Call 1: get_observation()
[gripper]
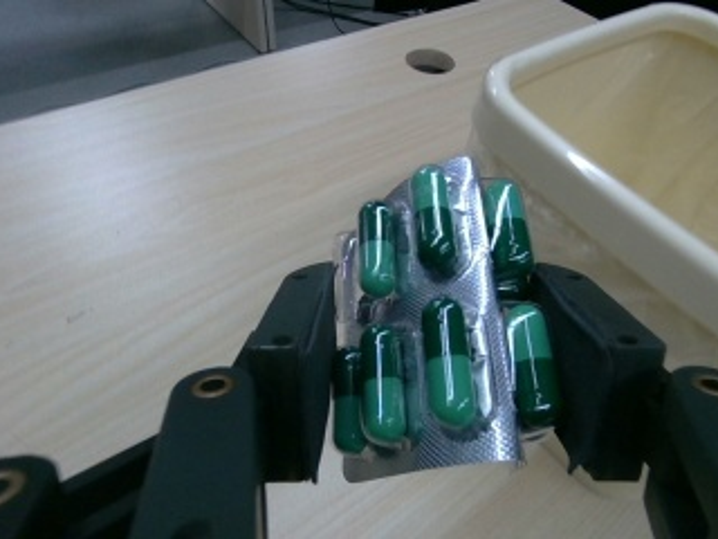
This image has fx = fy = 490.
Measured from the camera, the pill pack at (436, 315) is 8.5 cm away.
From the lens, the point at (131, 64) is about 164.5 cm away.
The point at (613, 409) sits 7.0 cm from the camera.
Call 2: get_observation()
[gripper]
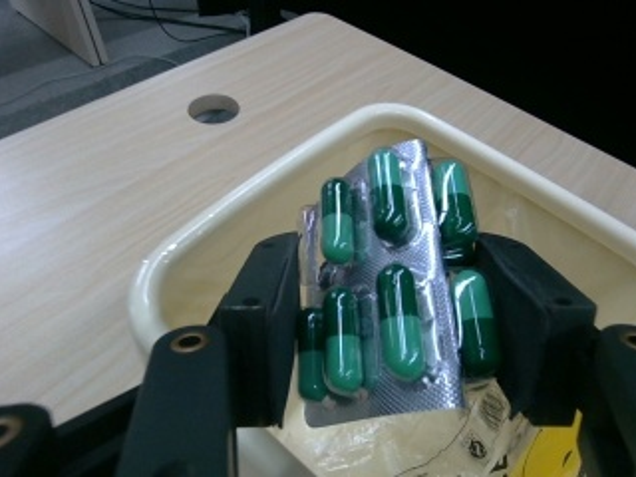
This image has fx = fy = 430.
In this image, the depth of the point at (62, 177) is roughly 36.6 cm.
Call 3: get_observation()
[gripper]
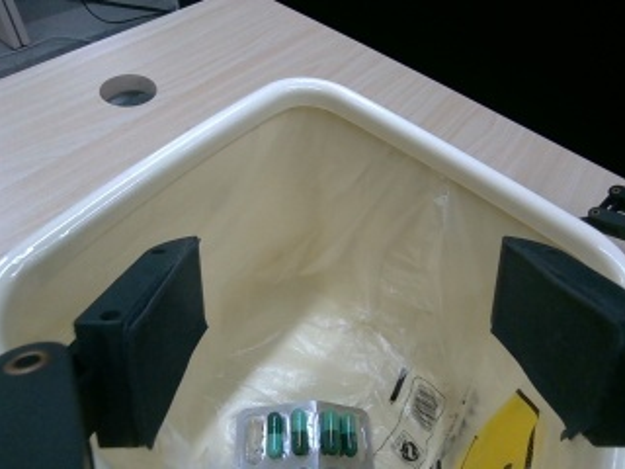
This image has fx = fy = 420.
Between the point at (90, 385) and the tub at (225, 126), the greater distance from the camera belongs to the tub at (225, 126).
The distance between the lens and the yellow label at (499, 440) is 16.2 cm.
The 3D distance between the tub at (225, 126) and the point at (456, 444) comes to 19.6 cm.
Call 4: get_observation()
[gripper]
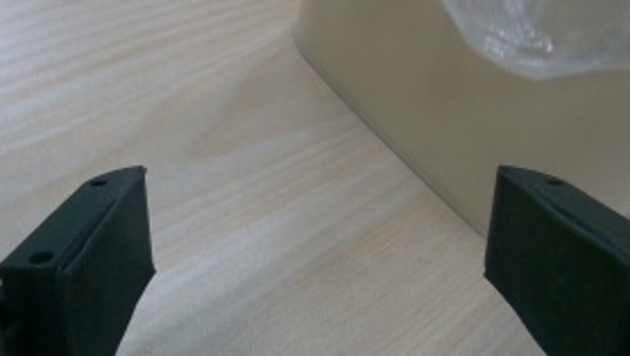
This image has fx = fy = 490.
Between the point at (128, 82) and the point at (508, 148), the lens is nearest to the point at (508, 148).
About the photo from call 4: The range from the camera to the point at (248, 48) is 20.0 cm.
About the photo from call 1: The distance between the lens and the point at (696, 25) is 22.0 cm.
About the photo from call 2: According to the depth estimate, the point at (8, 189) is 35.4 cm from the camera.
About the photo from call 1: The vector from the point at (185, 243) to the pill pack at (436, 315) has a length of 26.2 cm.
